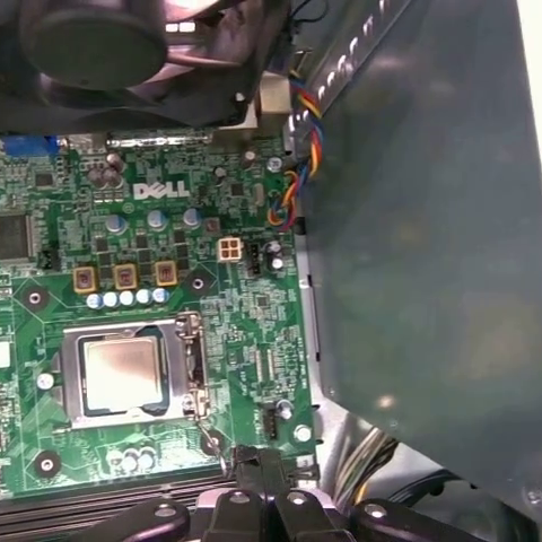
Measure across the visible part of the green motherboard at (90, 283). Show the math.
Physical span ≈ 16.0 cm
Edge pixels: (89, 140), (92, 485)
Apparent span = sqrt((92 - 89)^2 + (485 - 140)^2) = 345 px
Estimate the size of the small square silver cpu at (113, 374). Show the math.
Physical span ≈ 3.3 cm
Edge pixels: (86, 376), (159, 372)
Apparent span = sqrt((159 - 86)^2 + (376 - 372)^2) = 73 px
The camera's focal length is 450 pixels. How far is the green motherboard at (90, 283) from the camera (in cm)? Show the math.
Depth = focal length * physical span / apparent span = 450 * 16.0 / 345 = 20.9 cm
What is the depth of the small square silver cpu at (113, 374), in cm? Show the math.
Depth = focal length * physical span / apparent span = 450 * 3.3 / 73 = 20.3 cm
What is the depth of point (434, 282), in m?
0.122
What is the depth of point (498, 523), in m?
0.235
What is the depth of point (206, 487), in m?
0.205
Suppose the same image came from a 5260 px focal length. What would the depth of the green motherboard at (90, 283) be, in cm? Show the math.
Depth = focal length * physical span / apparent span = 5260 * 16.0 / 345 = 243.9 cm
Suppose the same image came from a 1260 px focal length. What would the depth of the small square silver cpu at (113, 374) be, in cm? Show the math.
Depth = focal length * physical span / apparent span = 1260 * 3.3 / 73 = 57.0 cm
